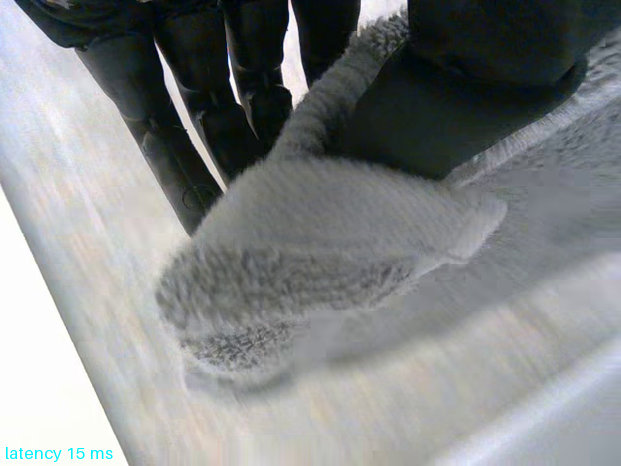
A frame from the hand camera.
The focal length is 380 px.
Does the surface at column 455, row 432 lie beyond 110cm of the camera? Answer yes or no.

No.

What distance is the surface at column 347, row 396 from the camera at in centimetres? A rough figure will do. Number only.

54

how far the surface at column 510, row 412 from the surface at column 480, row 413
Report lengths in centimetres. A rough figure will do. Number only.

4

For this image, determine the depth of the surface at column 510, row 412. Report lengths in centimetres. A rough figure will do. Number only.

54

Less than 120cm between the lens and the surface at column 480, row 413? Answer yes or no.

Yes.

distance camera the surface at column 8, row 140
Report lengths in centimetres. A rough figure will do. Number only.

59

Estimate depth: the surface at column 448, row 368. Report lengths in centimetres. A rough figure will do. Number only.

55

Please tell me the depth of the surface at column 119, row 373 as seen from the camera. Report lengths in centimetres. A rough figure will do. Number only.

54

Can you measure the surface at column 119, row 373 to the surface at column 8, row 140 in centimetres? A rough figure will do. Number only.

40

